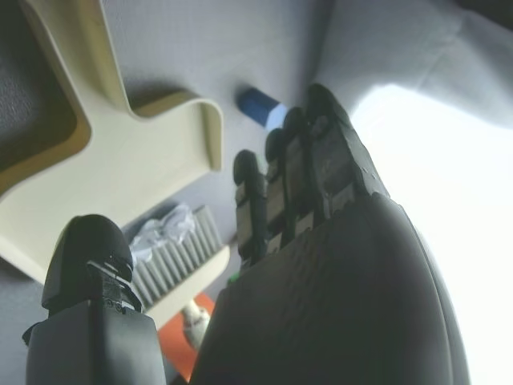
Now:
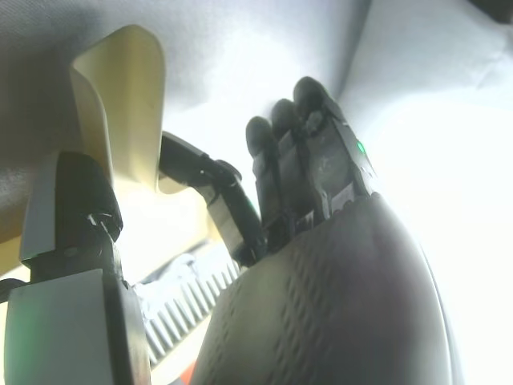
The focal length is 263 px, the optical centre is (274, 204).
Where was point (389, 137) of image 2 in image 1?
[359, 117]
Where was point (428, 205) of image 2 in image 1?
[394, 183]
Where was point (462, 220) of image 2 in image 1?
[423, 197]
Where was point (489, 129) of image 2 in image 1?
[444, 110]
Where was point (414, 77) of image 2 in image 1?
[379, 59]
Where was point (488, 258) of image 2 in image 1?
[447, 233]
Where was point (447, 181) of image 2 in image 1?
[410, 160]
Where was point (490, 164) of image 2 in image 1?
[446, 143]
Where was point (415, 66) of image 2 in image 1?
[380, 48]
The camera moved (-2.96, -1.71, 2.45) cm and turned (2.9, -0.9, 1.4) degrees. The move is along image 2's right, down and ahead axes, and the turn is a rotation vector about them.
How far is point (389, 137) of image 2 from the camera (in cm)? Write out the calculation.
In image 1: (359, 117)
Lens distortion: small
Without the rotation = (359, 117) rotated by (-2.9, 0.9, -1.4) degrees = (360, 129)
Disparity in x = 360 - 389 = -29 px
Pixels from centre = 360 - 274 = 86 px
Depth = (focal length * move right - pixels from centre * move ahead) / disparity = (263 * (-2.96) - 86 * 2.45) / (-29) = (-778.48 - 210.7) / (-29) = -989.18 / (-29) = 34.1 cm
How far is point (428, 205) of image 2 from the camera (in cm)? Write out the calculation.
In image 1: (394, 183)
Lens distortion: small
Without the rotation = (394, 183) rotated by (-2.9, 0.9, -1.4) degrees = (398, 193)
Disparity in x = 398 - 428 = -30 px
Pixels from centre = 398 - 274 = 124 px
Depth = (focal length * move right - pixels from centre * move ahead) / disparity = (263 * (-2.96) - 124 * 2.45) / (-30) = (-778.48 - 303.8) / (-30) = -1082.28 / (-30) = 36.1 cm
